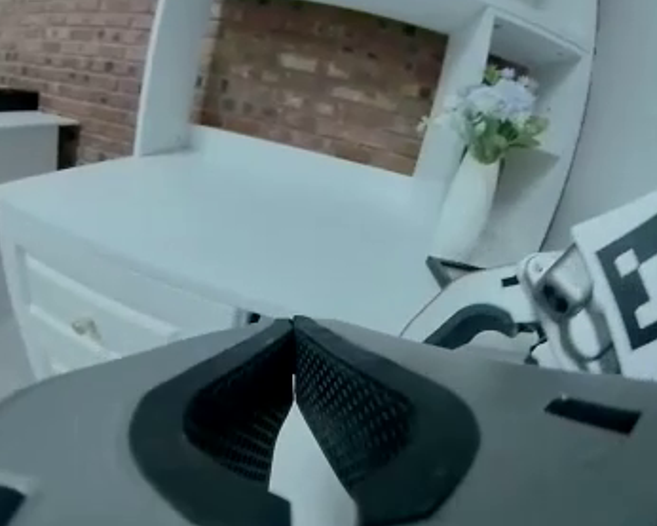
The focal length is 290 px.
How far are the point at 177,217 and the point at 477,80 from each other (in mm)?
609

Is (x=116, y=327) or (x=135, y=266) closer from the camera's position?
(x=135, y=266)

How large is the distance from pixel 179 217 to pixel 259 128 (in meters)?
0.543

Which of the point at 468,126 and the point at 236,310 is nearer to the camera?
the point at 236,310

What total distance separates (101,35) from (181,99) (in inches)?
20.86

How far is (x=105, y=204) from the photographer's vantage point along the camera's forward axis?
12.59 inches

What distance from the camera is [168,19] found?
41.2 centimetres

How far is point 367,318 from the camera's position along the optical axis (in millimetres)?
302

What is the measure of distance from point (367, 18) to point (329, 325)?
883 millimetres

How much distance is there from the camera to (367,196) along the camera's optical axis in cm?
76.1

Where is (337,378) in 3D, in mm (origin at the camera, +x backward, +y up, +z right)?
(-91, -36, 3)

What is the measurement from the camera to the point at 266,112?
2.487 ft

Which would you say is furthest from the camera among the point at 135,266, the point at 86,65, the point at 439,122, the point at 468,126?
the point at 86,65

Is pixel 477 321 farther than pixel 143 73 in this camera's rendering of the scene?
No

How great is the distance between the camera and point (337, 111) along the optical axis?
2.489 feet

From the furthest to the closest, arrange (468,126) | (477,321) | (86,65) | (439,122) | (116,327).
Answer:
(86,65), (439,122), (468,126), (116,327), (477,321)

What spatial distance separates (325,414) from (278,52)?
2.893 ft

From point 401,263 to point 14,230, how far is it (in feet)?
1.816

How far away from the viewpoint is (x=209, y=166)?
621 mm

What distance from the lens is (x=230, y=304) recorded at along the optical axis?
281 mm

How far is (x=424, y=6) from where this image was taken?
479mm

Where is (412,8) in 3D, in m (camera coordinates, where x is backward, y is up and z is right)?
(-0.501, 0.576, 0.230)

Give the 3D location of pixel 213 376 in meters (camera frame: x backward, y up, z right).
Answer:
(-0.074, -0.031, -0.029)
